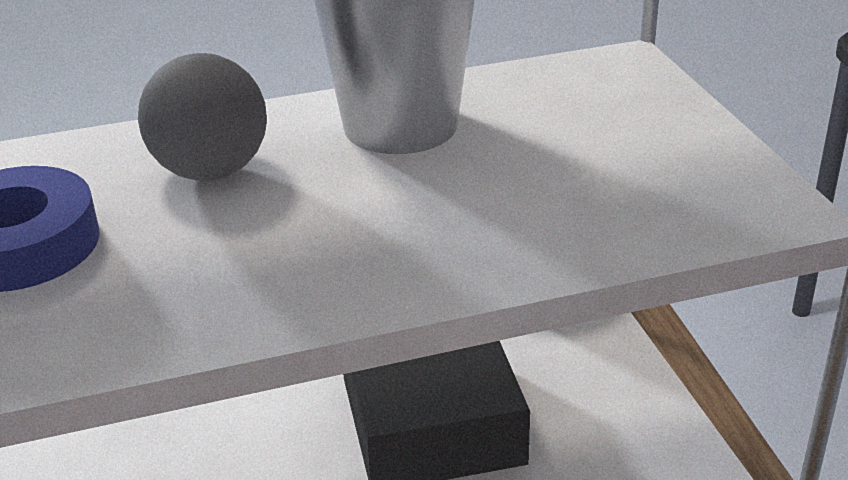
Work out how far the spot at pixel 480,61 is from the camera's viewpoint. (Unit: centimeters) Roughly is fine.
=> 257 centimetres
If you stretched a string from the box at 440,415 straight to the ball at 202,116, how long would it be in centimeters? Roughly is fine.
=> 21 centimetres
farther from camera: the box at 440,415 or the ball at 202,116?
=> the box
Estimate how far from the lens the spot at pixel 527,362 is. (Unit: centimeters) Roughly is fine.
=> 69 centimetres
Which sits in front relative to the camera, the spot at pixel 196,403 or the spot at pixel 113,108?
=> the spot at pixel 196,403
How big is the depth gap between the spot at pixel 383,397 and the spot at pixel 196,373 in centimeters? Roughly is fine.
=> 20 centimetres
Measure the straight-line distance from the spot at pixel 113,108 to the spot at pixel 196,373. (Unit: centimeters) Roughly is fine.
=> 214 centimetres
